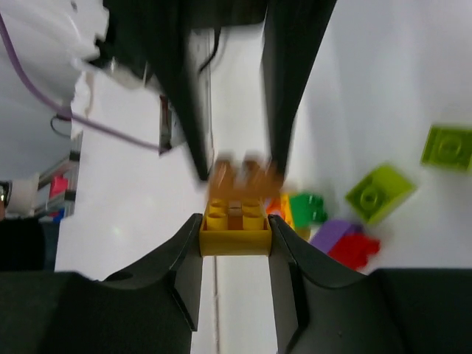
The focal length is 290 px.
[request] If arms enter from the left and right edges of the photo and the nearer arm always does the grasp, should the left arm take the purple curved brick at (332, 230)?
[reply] no
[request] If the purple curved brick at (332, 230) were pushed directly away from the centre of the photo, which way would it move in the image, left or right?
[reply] right
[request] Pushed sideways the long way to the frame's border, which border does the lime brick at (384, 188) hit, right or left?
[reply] left
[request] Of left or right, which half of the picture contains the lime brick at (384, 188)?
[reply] right
